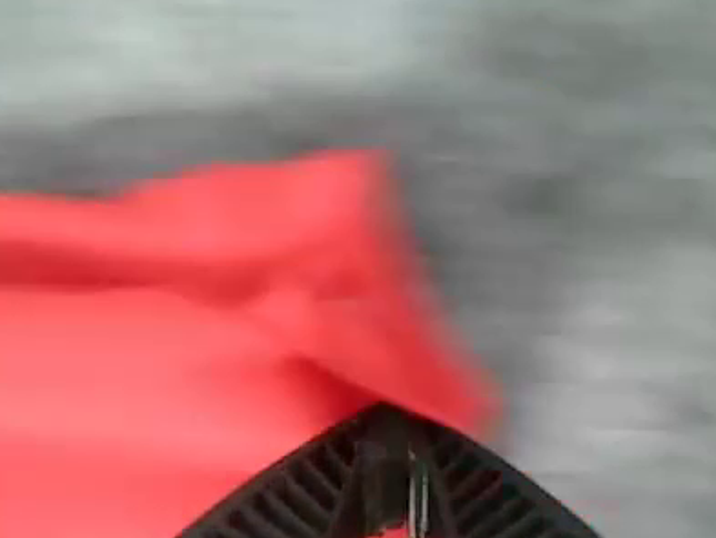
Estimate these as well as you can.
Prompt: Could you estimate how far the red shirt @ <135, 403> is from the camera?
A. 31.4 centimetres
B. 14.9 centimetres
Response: B

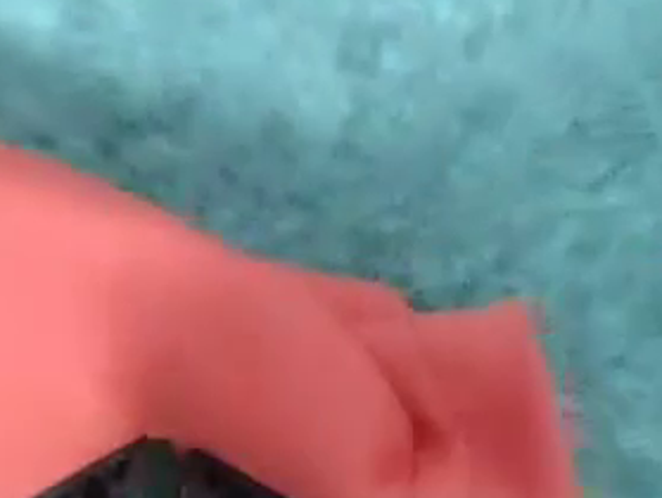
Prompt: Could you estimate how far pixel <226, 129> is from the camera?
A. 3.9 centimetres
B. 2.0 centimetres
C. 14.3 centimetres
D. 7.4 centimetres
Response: C

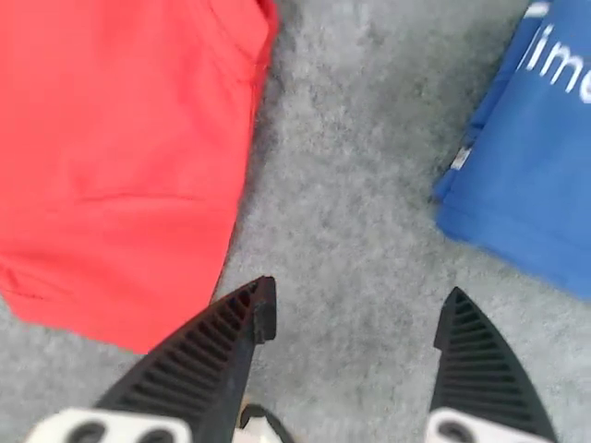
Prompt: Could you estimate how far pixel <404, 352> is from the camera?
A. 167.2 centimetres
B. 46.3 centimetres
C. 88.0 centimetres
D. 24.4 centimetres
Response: D

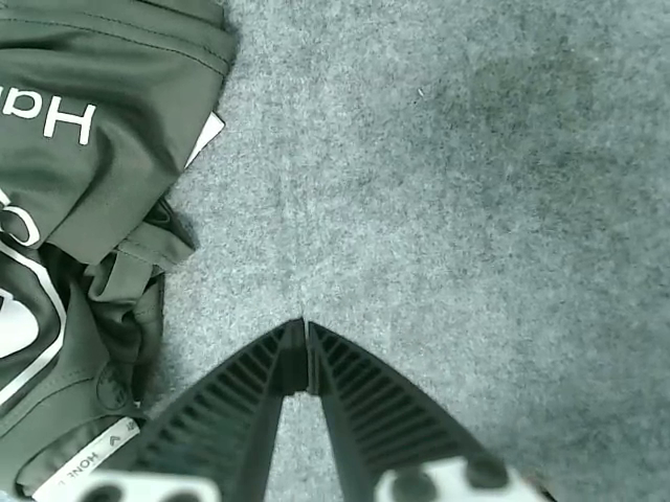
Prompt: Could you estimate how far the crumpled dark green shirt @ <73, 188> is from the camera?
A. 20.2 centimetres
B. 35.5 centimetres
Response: A

